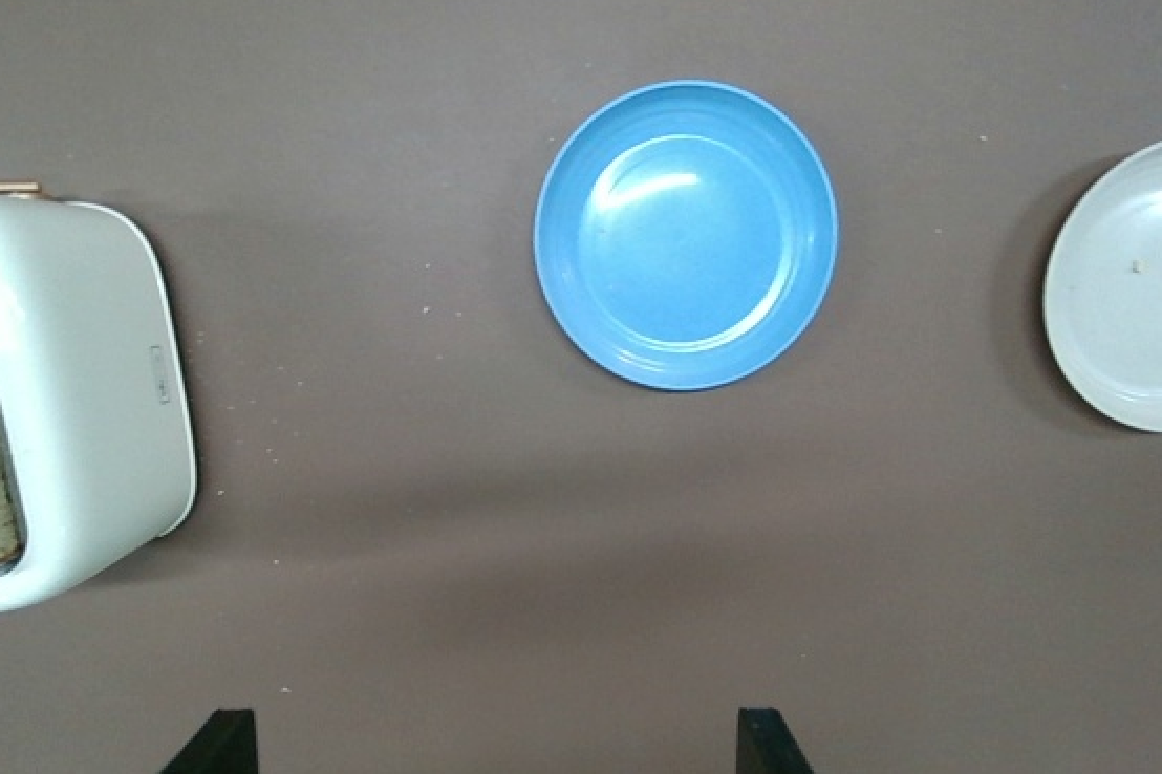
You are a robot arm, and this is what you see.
Q1. If the arm reached for the image centre instead of the toaster, which way would it need to shift to reach the toaster, left or right?
A1. Left

Q2. Which half, bottom or top, does the toaster occupy after the frame is given a three-quarter turn anticlockwise?
A2. Top

